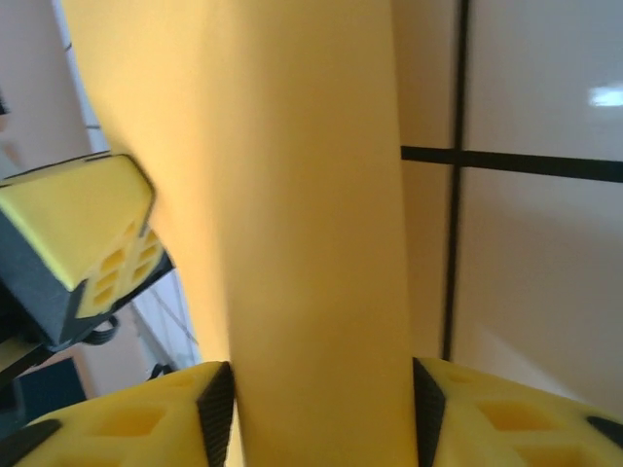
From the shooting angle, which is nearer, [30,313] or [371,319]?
[371,319]

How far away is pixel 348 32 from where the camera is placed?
7.2cm

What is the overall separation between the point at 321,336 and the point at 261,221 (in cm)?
2.7

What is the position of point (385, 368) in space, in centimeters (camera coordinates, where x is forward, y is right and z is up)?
(8.3, 1.6, -2.8)

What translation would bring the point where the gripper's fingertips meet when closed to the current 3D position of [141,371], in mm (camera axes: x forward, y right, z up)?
(657, -335, -228)

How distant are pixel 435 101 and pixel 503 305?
0.06 m

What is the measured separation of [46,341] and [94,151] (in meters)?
0.51

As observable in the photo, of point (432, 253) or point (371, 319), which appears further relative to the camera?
point (432, 253)

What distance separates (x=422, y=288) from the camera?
118 millimetres

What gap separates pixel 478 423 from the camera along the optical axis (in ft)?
0.20

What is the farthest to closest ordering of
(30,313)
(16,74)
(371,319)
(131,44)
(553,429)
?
(16,74)
(30,313)
(131,44)
(371,319)
(553,429)

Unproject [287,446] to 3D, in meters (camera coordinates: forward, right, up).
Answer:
(0.088, -0.005, -0.048)

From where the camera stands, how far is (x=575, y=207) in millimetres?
78

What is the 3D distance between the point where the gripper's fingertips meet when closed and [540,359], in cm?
5.4

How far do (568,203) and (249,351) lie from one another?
7.6 cm

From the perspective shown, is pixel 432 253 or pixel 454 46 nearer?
pixel 454 46

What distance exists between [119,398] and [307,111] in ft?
0.21

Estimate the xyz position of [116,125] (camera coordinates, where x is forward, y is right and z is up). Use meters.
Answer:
(0.115, -0.059, 0.034)

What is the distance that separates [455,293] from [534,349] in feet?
0.08

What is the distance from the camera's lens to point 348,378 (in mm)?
82

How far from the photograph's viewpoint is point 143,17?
9.5 cm

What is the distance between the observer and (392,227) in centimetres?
8.1

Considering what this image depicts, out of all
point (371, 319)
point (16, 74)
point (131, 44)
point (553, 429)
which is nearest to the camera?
point (553, 429)

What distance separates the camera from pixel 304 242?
7.8 centimetres

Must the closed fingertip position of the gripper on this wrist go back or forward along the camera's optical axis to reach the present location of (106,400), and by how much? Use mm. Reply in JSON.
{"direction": "back", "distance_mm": 23}

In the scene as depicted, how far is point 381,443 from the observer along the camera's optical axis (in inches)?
3.33

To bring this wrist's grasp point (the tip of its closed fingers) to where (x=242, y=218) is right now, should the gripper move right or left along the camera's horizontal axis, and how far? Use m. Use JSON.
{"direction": "left", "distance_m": 0.017}
